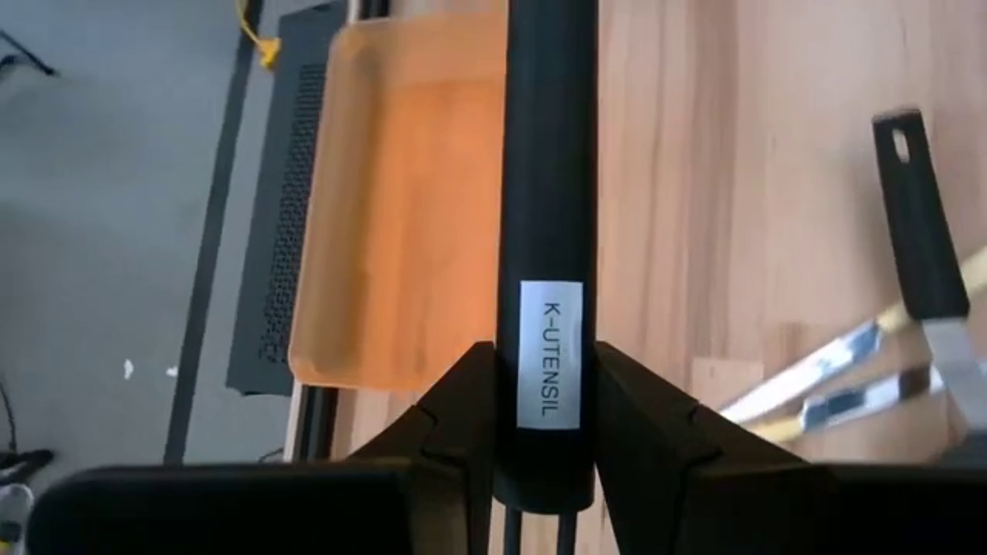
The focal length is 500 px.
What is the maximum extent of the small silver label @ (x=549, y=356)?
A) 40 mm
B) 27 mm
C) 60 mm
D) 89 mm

B)

